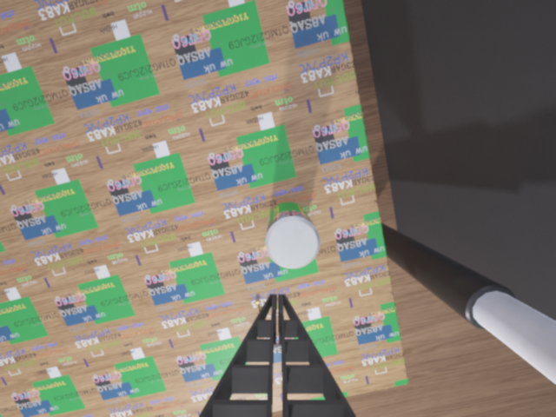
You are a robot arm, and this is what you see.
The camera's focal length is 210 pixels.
1. Work out how far the can at [291, 236] is from the camera's viewpoint. In m, please. Tell me briefly.
0.25 meters from the camera.
2. the depth at pixel [377, 275] in m? Tell me briefly.
Close to 0.39 meters.
3. hey which is further back, pixel [65, 261] or pixel [477, 193]
Answer in a sentence.
It's pixel [477, 193].
4. what is distance of pixel [219, 173] to the camera
In m, please. Tell me briefly.
Maybe 0.36 meters.
5. dist pixel [106, 86] to the can at [291, 236] in m? Tell me briefly.
roughly 0.37 meters
